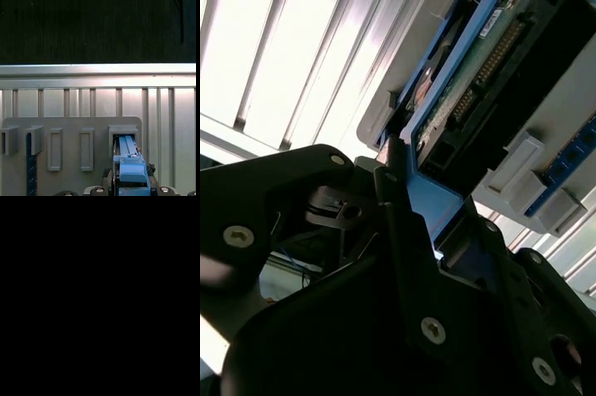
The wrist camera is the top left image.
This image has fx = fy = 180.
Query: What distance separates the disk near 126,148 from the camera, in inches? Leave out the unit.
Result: 7.2
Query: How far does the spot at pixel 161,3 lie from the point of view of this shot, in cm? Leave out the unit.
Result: 107.0
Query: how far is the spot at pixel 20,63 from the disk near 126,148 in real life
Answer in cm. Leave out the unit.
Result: 111.7
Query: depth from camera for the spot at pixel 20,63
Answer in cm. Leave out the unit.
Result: 115.1
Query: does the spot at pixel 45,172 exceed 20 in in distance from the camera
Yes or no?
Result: no
